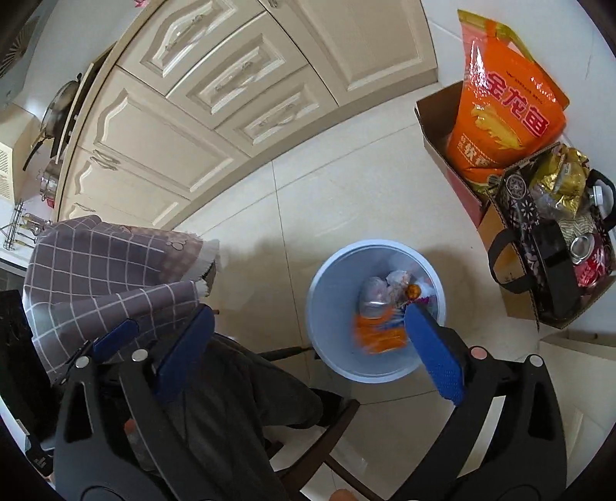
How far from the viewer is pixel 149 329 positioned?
9.47 inches

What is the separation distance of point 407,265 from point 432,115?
1.367 feet

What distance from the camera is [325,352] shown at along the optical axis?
1.293 feet

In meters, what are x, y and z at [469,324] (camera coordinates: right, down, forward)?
(0.412, 0.222, 0.484)

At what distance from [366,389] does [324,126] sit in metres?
0.911

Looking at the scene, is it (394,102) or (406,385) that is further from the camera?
(394,102)

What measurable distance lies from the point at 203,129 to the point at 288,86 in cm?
33.2

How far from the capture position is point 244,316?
839mm

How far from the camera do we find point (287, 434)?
0.631 meters

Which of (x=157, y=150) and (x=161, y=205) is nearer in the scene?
(x=157, y=150)

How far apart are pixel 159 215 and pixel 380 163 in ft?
3.724

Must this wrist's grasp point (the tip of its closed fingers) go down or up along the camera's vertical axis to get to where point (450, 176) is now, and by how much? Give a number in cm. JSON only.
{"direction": "up", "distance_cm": 19.0}

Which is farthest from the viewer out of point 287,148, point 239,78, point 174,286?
point 287,148

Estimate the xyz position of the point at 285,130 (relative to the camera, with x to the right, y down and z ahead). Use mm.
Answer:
(-90, -403, 822)

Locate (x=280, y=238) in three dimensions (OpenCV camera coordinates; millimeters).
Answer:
(-104, 1, 847)

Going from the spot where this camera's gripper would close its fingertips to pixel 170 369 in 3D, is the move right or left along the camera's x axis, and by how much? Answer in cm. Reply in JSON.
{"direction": "left", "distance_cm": 5.2}

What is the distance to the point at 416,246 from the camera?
24.09 inches

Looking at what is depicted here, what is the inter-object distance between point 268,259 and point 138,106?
2.371ft

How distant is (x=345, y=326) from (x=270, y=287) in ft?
1.214

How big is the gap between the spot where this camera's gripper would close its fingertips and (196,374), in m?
0.215

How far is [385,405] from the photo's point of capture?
0.518 metres

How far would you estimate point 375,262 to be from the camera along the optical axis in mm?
499

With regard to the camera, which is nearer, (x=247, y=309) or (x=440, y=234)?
(x=440, y=234)

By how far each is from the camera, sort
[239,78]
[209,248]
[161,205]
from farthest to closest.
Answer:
[161,205] → [239,78] → [209,248]

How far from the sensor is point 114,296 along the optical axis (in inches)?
8.02

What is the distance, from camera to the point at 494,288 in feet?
1.547

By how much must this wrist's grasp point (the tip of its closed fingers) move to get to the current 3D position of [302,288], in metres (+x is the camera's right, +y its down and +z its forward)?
(-0.024, 0.124, 0.623)
